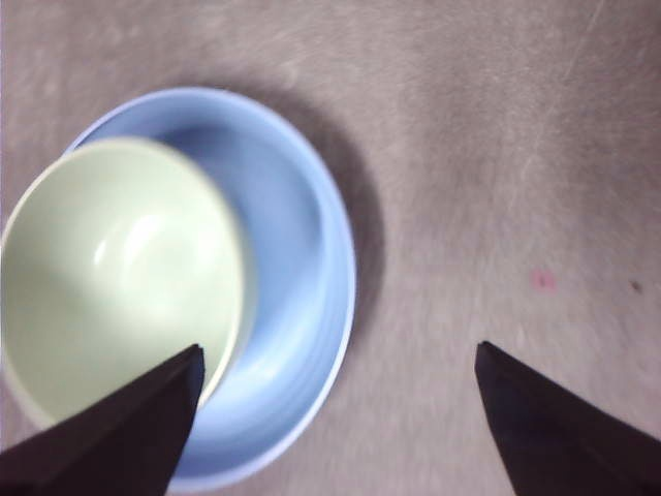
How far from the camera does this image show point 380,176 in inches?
9.54

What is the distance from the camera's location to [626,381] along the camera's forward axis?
0.205 meters

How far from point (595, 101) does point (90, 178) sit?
0.812 feet

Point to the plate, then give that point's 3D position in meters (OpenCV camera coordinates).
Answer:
(294, 311), at (-0.023, 0.034, 0.243)

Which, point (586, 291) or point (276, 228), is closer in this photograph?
point (586, 291)

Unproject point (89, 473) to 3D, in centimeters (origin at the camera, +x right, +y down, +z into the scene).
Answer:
(-4.1, 3.7, 7.6)

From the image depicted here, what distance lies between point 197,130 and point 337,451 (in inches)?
7.40

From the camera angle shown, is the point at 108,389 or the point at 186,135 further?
the point at 186,135

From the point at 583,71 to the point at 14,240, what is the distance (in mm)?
285

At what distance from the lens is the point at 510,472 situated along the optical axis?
104mm

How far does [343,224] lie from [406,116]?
0.069m

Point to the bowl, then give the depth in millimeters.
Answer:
(119, 280), 276 millimeters

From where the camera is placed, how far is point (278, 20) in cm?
26.7

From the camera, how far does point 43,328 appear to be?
0.237 metres

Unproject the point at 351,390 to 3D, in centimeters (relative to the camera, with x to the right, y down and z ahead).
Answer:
(0.7, 7.3, 23.8)

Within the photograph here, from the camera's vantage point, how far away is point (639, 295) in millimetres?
206

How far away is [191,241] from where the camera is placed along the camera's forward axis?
0.866ft

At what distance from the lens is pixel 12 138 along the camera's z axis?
31.5cm

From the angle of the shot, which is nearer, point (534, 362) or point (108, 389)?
point (534, 362)
